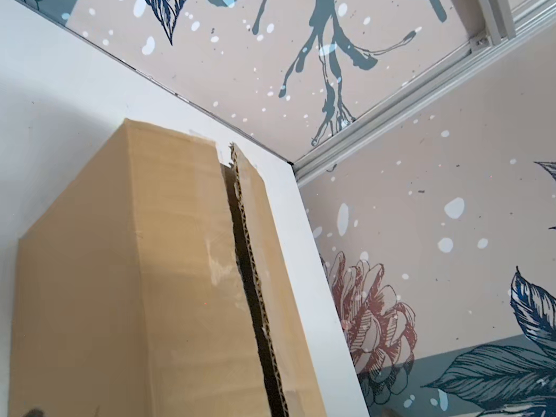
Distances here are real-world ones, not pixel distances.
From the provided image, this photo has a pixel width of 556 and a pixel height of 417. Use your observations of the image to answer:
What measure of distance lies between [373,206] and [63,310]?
661 millimetres

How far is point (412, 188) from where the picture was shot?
735 millimetres

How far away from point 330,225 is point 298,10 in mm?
410

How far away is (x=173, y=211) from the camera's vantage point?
0.191 m

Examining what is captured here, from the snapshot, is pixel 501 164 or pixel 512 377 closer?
pixel 512 377

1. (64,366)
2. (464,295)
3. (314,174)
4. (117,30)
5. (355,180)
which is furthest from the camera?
(314,174)

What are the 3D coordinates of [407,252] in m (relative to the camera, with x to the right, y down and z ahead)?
(0.227, 0.077, 0.713)

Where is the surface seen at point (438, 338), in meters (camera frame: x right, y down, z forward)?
(0.257, 0.203, 0.650)

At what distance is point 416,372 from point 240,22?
1.997ft

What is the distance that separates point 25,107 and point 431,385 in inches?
27.45

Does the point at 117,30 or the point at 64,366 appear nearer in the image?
the point at 64,366

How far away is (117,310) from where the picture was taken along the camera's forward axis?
16.1 cm

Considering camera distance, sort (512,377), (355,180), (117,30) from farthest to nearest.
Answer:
(355,180) → (512,377) → (117,30)

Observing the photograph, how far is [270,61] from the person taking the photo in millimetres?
631

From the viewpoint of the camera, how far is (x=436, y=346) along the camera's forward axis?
648 mm

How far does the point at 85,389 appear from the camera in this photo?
0.534ft

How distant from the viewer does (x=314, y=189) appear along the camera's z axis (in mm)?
868

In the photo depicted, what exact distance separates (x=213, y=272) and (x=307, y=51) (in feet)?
1.744

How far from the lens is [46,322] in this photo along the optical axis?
0.203m

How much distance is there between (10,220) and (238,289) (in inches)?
8.42

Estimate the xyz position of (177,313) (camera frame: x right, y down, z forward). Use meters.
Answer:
(-0.048, 0.047, 0.165)

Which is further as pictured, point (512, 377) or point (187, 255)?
point (512, 377)

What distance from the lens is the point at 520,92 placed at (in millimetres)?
671
